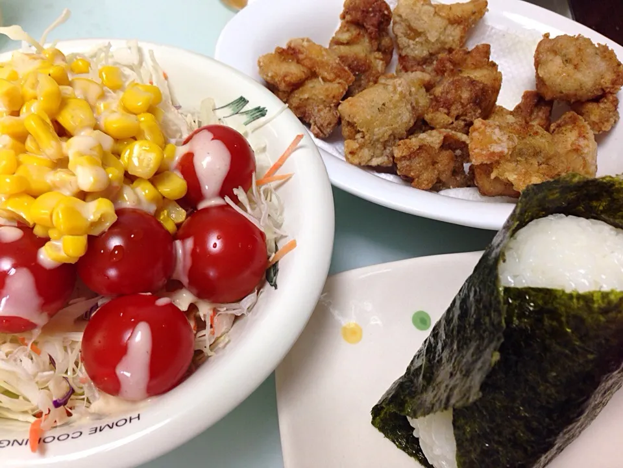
range to the fried chicken piece at (529, 152) - 263 mm
Euclidean distance the cherry tomato at (137, 346) to the surface at (98, 325) - 13 mm
nearest pick (the cherry tomato at (137, 346), the shredded carrot at (283, 157)) - the cherry tomato
closer to viewer the surface at (98, 325) vs the surface at (301, 88) - the surface at (98, 325)
distance between the fried chicken piece at (529, 152) and the shredded carrot at (283, 157) - 106 mm
depth at the corn kernel at (44, 136) - 179 mm
the corn kernel at (44, 136) ↔ the surface at (536, 168) distance - 171 mm
